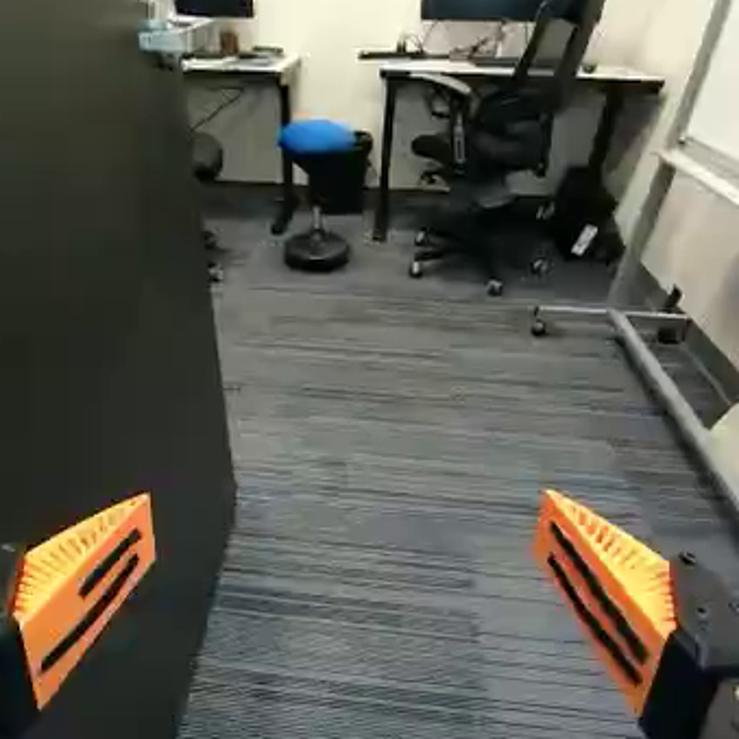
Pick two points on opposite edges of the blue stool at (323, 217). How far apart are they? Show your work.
Actual size ~ 61.6 cm
Edges: (323, 120), (323, 271)
Size in pixels = 271 - 120 = 151 px
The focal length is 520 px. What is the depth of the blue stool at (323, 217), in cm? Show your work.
Distance = focal length * actual size / size in pixels = 520 * 61.6 / 151 = 212.1 cm
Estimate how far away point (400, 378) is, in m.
1.765
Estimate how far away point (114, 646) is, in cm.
62.5
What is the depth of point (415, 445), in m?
1.509
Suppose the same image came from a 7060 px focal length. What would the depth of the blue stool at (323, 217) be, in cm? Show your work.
Distance = focal length * actual size / size in pixels = 7060 * 61.6 / 151 = 2880.1 cm
